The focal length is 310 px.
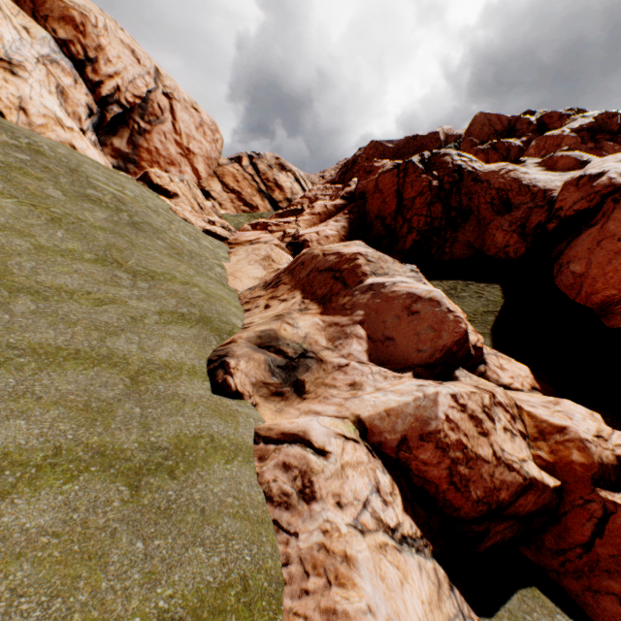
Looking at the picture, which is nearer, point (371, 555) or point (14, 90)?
point (371, 555)

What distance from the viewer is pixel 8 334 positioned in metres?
7.88

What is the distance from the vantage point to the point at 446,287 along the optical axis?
24.5m

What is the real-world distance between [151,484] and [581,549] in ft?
40.4

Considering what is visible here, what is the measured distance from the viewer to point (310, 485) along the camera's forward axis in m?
7.27

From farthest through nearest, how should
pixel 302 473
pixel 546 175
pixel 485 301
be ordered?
1. pixel 546 175
2. pixel 485 301
3. pixel 302 473

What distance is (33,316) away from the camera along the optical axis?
870 centimetres

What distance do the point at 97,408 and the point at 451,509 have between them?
9.75 metres

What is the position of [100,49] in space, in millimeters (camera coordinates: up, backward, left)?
(26653, -31766, 21491)

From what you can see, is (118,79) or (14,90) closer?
(14,90)

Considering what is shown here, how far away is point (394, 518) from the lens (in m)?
7.48

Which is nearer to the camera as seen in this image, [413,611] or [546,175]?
[413,611]

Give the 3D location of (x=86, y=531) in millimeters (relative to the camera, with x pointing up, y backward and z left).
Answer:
(-3782, -5320, 3832)

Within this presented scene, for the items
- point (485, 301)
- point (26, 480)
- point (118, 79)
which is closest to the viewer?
point (26, 480)

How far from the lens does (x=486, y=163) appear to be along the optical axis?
5231 cm

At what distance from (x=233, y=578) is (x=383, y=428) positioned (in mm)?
5078

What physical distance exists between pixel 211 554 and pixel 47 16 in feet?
150

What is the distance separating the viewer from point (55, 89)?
28656mm

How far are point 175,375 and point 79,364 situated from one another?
7.78 feet

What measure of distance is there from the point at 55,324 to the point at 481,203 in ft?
110

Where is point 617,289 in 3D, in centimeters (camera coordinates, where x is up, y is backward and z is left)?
(117, -1747, -1728)

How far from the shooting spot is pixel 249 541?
20.0ft

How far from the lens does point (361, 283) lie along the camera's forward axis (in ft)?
46.9
